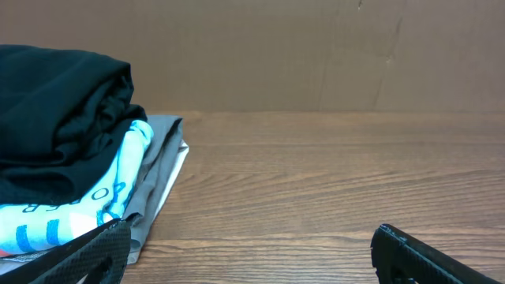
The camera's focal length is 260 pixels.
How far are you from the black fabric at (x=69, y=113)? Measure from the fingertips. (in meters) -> 0.239
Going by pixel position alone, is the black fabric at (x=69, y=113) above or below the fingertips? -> above
